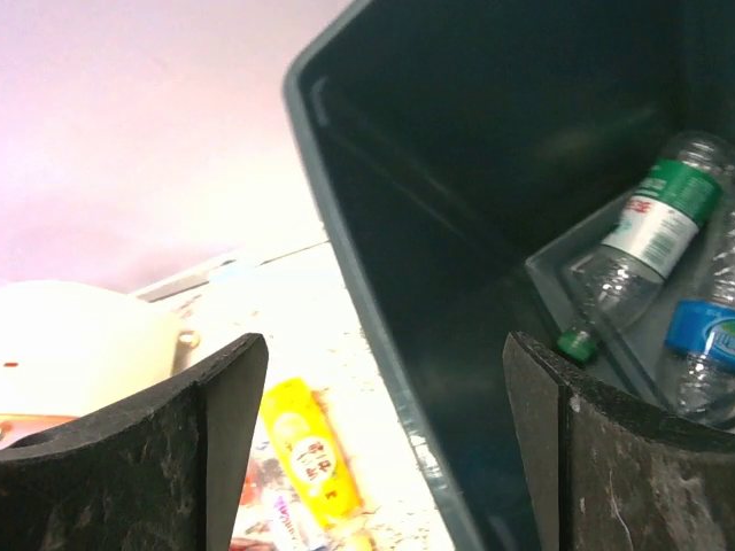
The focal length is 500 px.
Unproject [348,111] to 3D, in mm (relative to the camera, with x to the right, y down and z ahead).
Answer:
(-11, -103, 317)

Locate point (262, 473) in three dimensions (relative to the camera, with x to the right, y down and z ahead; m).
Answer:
(-0.133, 0.252, 0.642)

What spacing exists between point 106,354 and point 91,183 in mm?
219

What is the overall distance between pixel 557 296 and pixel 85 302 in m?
0.584

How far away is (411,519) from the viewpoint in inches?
20.76

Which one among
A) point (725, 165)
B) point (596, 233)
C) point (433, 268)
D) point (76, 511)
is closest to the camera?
point (76, 511)

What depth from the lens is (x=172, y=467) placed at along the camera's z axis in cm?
9.2

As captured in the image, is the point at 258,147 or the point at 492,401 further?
the point at 258,147

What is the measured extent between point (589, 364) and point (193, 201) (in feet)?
1.768

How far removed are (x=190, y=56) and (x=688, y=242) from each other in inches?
18.61

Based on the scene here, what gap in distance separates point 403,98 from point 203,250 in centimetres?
59.2

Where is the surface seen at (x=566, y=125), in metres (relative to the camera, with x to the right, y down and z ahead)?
(0.163, -0.123, 0.396)

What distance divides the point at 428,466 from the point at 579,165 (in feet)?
1.176

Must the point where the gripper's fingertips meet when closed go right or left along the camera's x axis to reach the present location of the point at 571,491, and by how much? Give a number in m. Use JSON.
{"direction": "right", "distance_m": 0.033}

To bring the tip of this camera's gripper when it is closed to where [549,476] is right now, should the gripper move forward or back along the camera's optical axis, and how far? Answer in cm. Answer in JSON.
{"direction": "back", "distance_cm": 4.8}

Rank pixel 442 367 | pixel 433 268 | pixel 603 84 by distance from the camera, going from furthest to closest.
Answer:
1. pixel 603 84
2. pixel 433 268
3. pixel 442 367

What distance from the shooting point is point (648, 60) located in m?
0.364

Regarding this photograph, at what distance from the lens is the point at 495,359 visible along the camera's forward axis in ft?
0.918

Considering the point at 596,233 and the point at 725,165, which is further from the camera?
the point at 596,233

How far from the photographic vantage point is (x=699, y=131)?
420 millimetres

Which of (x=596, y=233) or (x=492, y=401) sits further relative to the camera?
(x=596, y=233)

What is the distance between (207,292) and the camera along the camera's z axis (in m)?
0.854

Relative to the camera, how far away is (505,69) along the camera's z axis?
335 mm

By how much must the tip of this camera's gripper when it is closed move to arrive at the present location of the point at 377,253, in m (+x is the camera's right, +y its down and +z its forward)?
(0.000, -0.030, 0.092)

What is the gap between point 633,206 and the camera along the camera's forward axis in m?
0.416

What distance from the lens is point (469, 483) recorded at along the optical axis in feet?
0.557

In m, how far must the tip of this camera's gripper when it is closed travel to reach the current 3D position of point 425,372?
0.060
